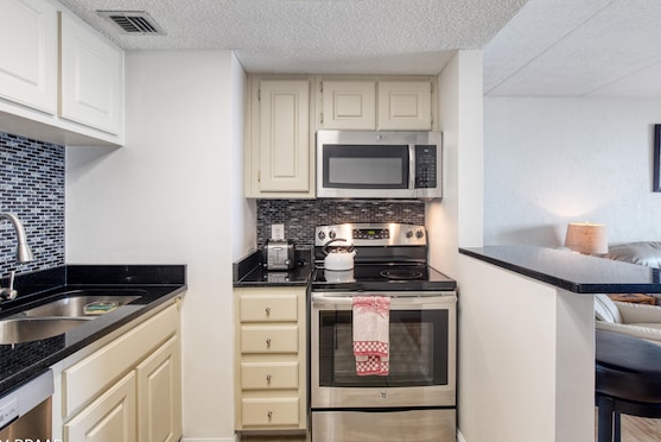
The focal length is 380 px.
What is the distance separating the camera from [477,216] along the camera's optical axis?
80.0 inches

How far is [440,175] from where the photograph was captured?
232 centimetres

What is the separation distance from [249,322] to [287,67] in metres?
1.50

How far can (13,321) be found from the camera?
4.93 feet

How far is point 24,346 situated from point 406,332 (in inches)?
60.7

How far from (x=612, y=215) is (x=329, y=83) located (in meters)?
2.79

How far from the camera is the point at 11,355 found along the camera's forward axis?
1.08 meters

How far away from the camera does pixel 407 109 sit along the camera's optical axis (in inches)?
93.8

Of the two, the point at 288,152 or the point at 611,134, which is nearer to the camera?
the point at 288,152

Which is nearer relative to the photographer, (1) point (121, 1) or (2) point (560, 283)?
(2) point (560, 283)

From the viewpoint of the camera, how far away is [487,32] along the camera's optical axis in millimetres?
1800

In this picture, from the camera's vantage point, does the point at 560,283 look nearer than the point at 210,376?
Yes

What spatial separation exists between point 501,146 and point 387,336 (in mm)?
2206

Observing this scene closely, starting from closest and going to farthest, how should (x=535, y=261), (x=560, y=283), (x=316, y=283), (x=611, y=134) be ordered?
(x=560, y=283), (x=535, y=261), (x=316, y=283), (x=611, y=134)

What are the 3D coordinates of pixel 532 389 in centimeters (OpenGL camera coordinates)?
(70, -58, -128)

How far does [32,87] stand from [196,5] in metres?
0.69

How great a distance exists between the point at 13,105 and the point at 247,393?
1.65 meters

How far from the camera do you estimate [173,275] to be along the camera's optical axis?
203 cm

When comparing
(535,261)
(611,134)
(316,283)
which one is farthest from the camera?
(611,134)

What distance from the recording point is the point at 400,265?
8.46ft

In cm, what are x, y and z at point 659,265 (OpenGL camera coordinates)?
(266, -36, -294)

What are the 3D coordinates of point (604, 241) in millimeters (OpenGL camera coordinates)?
(2189, -165, -2918)

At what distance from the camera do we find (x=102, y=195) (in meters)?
2.03
